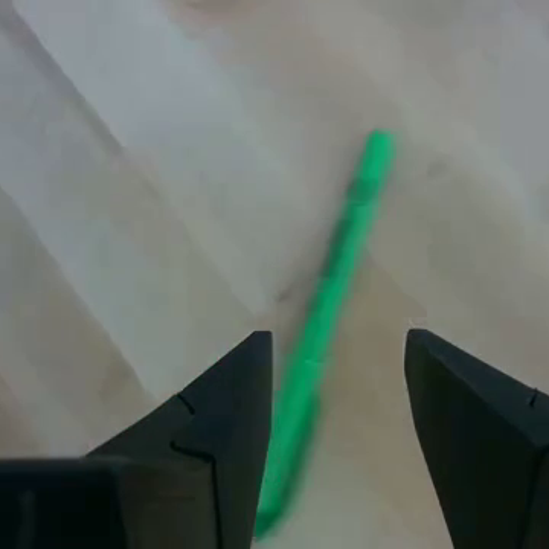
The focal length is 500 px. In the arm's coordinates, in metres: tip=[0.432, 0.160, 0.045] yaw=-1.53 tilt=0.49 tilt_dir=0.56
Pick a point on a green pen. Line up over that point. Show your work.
Green pen: at (324, 331)
Going straight down, the gripper lands at: (380, 343)
Gap right in the picture ≈ -0.017 m
Gap up in the picture ≈ 0.004 m
Picture right, in the arm's axes = (cos(yaw), sin(yaw)) = (cos(-1.53), sin(-1.53)) = (0.041, -0.999)
Picture up, in the arm's axes = (-sin(yaw), cos(yaw)) = (0.999, 0.041)
Move = gap right × picture right + gap up × picture up = -0.017 × (0.041, -0.999) + 0.004 × (0.999, 0.041) = (0.003, 0.017) m
Target = tip + move = (0.432, 0.160) + (0.003, 0.017) = (0.435, 0.177) m
Length of the move = √(0.003² + 0.017²) = 0.017 m
Lined up before moving (within 0.02 m)? 0.017 < 0.02, so yes
